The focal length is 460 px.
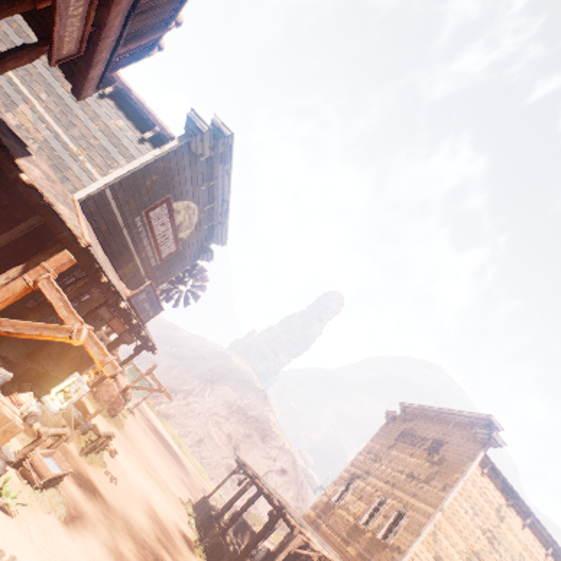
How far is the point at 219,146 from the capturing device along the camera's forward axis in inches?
567

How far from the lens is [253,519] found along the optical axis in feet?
147

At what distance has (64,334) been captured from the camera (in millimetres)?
5386

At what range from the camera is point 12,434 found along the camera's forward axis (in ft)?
30.3

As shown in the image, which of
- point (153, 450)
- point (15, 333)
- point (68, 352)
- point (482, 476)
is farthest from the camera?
point (153, 450)

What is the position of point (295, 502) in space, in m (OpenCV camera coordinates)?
(2.53, 28.18, 63.39)

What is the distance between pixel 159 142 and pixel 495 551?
20.5 m

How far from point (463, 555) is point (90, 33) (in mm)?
22038

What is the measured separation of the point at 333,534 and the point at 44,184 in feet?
69.3

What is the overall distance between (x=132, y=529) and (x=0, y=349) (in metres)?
7.33

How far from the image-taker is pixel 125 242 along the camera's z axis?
1602cm

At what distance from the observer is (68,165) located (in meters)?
12.5

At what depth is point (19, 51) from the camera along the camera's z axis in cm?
560

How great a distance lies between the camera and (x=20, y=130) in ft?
41.5

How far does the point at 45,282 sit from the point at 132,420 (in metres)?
32.2

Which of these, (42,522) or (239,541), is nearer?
(42,522)

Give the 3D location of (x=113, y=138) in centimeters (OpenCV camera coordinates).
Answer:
(-441, -392, 1291)

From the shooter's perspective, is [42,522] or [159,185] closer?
[42,522]

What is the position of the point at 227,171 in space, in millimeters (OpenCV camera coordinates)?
(-1725, -3826, 15992)

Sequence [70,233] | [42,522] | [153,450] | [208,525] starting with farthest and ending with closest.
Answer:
1. [153,450]
2. [208,525]
3. [42,522]
4. [70,233]

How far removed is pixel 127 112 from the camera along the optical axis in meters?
13.2

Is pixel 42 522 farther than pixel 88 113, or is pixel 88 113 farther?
pixel 88 113

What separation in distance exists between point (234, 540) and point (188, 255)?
1638 cm
